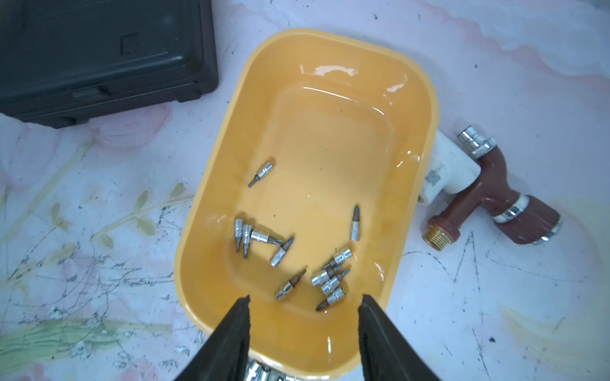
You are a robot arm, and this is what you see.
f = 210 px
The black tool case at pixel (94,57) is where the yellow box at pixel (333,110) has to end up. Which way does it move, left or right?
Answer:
Left.
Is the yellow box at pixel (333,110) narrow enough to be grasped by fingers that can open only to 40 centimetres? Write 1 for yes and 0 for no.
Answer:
1
